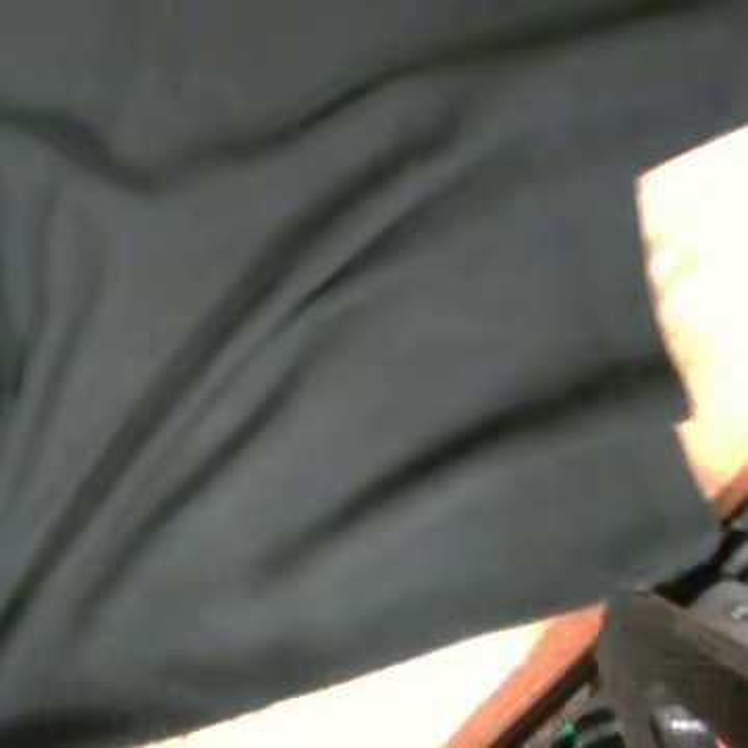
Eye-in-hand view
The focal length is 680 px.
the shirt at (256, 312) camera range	27cm
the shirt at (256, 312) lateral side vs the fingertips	left
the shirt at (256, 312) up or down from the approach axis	down
